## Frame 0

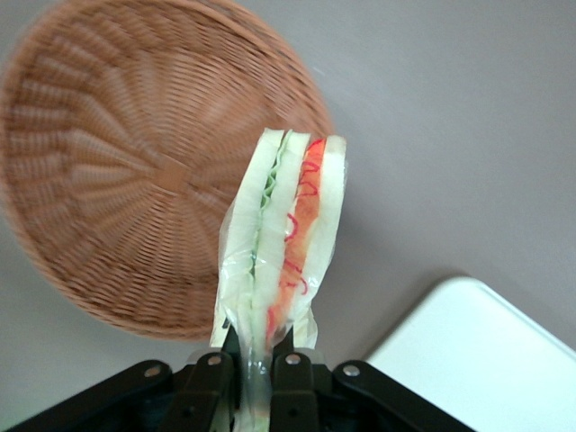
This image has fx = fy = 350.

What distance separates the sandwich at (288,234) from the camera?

About 16 centimeters

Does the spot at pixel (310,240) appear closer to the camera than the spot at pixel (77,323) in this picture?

Yes

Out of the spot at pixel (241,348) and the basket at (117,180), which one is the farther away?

The basket at (117,180)

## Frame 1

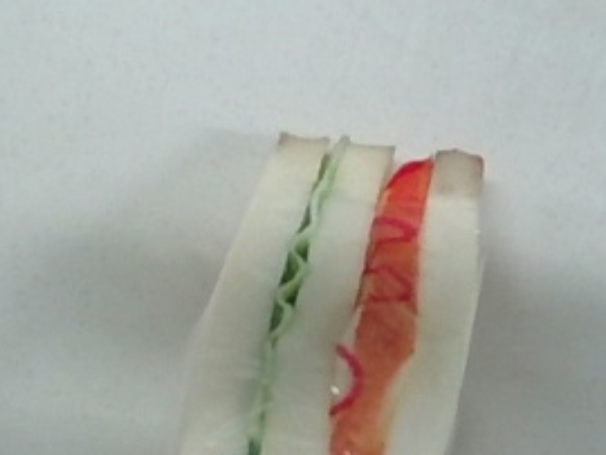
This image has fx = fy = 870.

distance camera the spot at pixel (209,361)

About 16 centimeters

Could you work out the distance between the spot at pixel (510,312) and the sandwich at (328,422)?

About 9 centimeters

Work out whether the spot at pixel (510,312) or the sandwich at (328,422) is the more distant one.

The spot at pixel (510,312)

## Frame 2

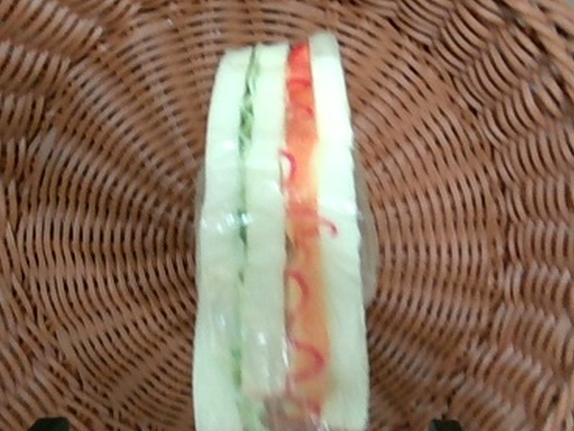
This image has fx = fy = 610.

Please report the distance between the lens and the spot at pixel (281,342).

About 17 centimeters

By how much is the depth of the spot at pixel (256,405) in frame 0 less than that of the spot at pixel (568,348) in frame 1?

10 centimeters

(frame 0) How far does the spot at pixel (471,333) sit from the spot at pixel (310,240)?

About 28 centimeters

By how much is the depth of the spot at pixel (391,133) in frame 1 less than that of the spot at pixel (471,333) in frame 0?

13 centimeters

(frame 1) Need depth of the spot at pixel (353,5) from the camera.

About 21 centimeters

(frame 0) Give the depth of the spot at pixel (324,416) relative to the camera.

About 11 centimeters

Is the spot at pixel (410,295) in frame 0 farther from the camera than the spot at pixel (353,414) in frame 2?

Yes

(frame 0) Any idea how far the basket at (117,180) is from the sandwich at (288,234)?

About 24 centimeters

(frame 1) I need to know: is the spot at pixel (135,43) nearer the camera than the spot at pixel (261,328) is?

No

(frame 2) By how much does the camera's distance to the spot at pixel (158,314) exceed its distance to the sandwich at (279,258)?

About 10 centimeters

